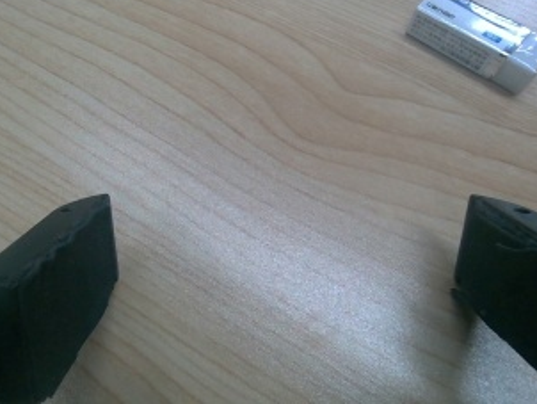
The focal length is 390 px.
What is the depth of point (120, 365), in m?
0.09
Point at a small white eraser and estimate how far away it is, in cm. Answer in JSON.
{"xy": [482, 38], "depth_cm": 12.4}
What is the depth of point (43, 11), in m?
0.15
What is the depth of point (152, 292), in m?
0.10
